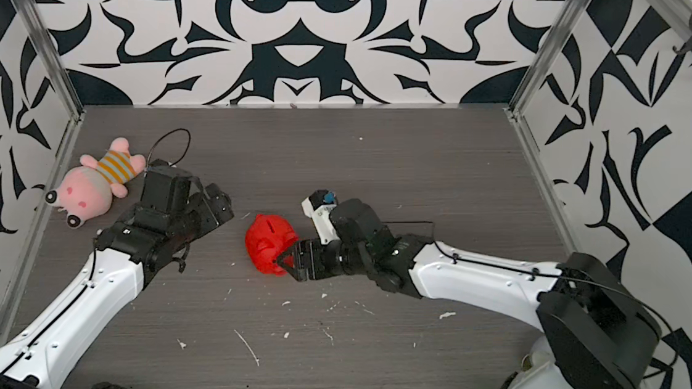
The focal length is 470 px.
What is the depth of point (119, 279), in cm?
53.7
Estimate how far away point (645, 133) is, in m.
0.855
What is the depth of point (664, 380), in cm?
81.3
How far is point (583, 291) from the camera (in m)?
0.509
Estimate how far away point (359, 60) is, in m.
1.167
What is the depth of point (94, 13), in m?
1.059
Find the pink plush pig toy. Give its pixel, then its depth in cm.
(84, 192), 96.8 cm
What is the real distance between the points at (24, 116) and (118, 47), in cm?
26.6
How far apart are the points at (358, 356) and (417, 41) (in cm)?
72.4
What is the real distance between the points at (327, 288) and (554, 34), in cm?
78.7
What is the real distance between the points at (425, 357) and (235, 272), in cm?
38.4
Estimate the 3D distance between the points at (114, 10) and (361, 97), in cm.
64.9
